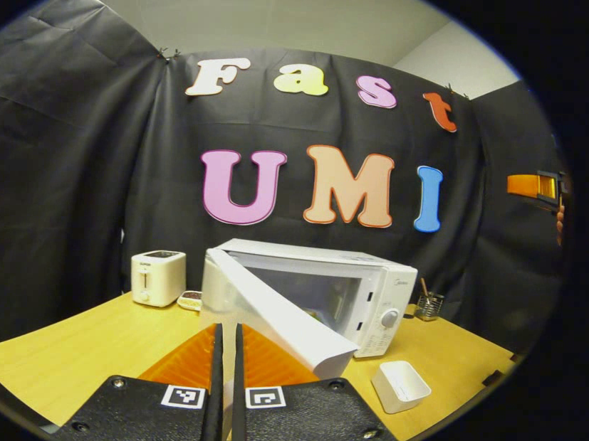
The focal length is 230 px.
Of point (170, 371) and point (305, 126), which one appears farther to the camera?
point (305, 126)

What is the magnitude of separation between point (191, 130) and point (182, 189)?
0.955 ft

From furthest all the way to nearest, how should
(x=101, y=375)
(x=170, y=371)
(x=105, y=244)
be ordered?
1. (x=105, y=244)
2. (x=101, y=375)
3. (x=170, y=371)

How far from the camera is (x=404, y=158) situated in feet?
2.71

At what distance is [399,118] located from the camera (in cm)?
84.6

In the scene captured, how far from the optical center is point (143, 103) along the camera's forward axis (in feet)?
2.39

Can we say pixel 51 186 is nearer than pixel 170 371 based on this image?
No

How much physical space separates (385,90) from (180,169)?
3.375 ft

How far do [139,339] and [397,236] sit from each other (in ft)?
2.89

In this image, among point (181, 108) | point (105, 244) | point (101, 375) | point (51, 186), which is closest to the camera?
point (101, 375)

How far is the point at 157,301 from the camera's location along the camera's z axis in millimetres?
525

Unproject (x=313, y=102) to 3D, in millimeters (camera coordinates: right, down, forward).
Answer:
(111, -536, 818)

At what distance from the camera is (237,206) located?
0.77 meters

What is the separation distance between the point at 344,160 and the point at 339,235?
300 mm

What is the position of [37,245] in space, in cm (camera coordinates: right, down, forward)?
(-65.4, 7.4, 30.0)

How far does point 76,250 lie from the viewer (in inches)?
18.21

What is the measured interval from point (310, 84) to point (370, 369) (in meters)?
1.11

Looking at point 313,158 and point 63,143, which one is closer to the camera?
point 63,143

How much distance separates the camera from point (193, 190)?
0.78 meters

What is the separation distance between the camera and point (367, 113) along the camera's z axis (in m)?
0.83

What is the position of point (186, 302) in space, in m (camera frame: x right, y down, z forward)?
(-0.318, 0.291, 0.597)

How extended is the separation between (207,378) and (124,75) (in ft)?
3.64

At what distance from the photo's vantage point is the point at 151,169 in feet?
2.49
